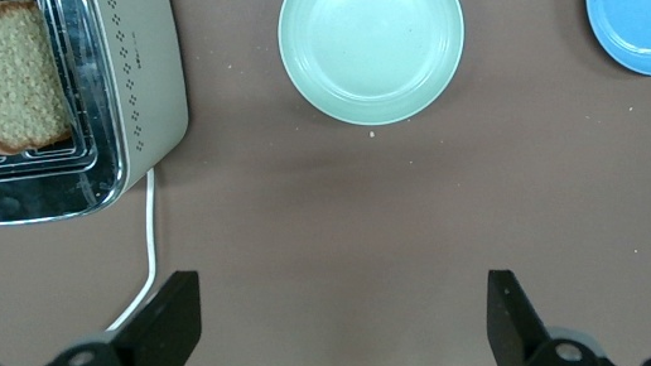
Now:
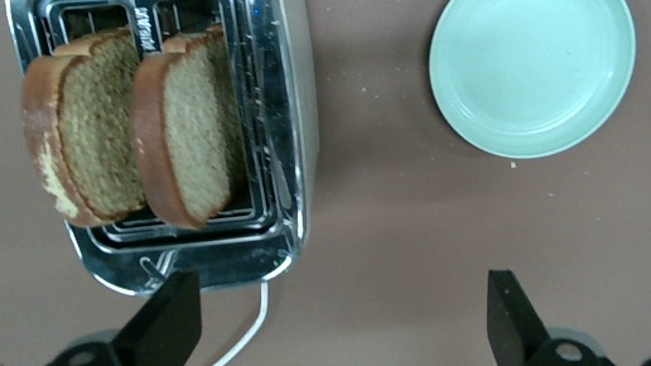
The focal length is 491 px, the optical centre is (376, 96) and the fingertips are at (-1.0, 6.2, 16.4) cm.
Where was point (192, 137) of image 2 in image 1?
[4, 79]
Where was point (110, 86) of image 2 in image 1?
out of view
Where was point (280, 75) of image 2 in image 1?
[86, 30]
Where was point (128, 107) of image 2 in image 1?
out of view
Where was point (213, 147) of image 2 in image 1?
[36, 92]
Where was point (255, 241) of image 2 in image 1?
[77, 174]
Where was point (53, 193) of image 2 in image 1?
out of view
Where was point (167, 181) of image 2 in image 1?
out of view
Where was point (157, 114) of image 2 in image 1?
out of view
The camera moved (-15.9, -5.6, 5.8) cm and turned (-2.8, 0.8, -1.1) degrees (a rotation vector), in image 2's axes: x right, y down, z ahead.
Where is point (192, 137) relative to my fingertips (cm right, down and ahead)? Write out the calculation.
In image 1: (4, 79)
Lens distortion: small
Without the rotation = (4, 79) rotated by (2.8, -0.8, 1.1) degrees = (-8, 47)
Disparity in x = -8 - 192 = -200 px
Pixels from centre = -8 - 376 = -384 px
Depth = (focal length × move right - pixels from centre × move ahead) / disparity = (491 × (-15.9) - (-384) × 5.8) / (-200) = (-7806.9 - (-2227.2)) / (-200) = -5579.7 / (-200) = 27.9 cm
Right of the camera = (x - centre x) × depth / focal length = (192 - 376) × 27.9 / 491 = -10.5 cm
Down from the camera = (y - centre y) × depth / focal length = (137 - 96) × 27.9 / 491 = 2.3 cm
From the fingertips = (right, down, depth) - fingertips = (-10.5, 2.3, 27.9) - (-1.0, 6.2, 16.4) = (-9.5, -3.9, 11.5) cm
Between the fingers? no
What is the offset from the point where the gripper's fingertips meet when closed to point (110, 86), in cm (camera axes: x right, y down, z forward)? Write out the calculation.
In image 1: out of view, so can't triangulate
Depth by eye ≈ 28.4 cm
Right of the camera = (x - centre x) × depth / focal length = (110 - 376) × 28.4 / 491 = -15.4 cm
Down from the camera = (y - centre y) × depth / focal length = (86 - 96) × 28.4 / 491 = -0.6 cm
From the fingertips = (right, down, depth) - fingertips = (-15.4, -0.6, 28.4) - (-1.0, 6.2, 16.4) = (-14.4, -6.8, 12.0) cm
Between the fingers? no
